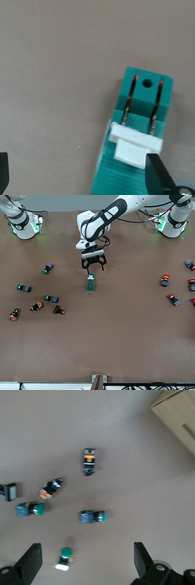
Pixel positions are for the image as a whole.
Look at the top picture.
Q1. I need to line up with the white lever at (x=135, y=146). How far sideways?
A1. 4.2 cm to the right

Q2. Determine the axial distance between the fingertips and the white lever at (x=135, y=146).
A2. around 0.6 cm

